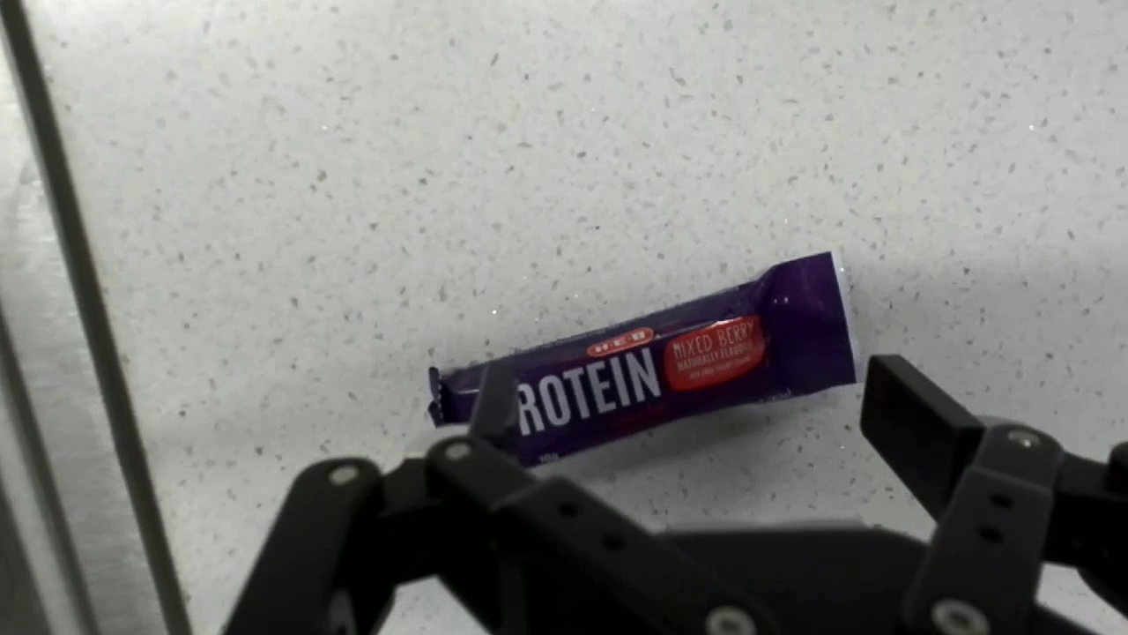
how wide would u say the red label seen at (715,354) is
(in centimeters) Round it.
approximately 2 centimetres
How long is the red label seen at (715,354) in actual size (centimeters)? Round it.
approximately 3 centimetres
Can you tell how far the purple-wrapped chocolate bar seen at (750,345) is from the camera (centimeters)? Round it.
approximately 21 centimetres
